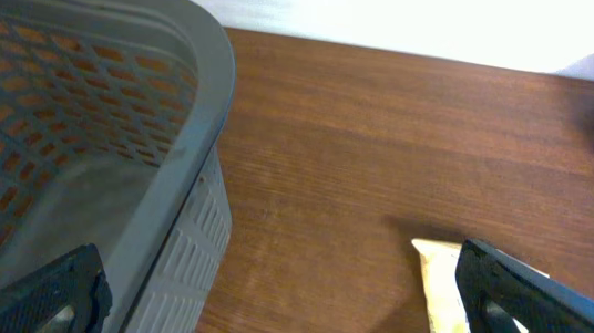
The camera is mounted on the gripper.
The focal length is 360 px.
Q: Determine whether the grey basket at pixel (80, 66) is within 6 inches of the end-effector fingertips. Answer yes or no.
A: No
